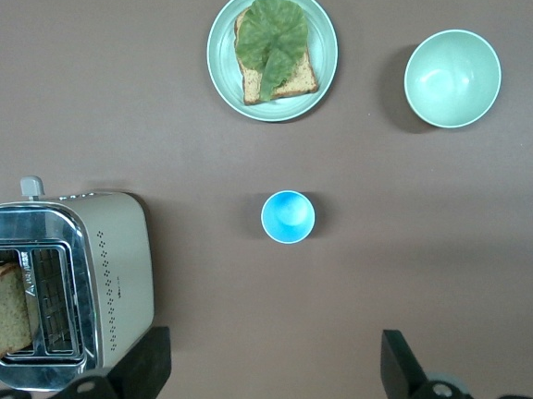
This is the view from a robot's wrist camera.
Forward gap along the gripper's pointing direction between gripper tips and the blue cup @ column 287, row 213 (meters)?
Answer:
0.423 m
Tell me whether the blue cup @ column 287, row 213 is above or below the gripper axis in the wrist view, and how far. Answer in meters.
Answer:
up by 0.025 m
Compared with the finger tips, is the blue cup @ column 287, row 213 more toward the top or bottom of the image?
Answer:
top
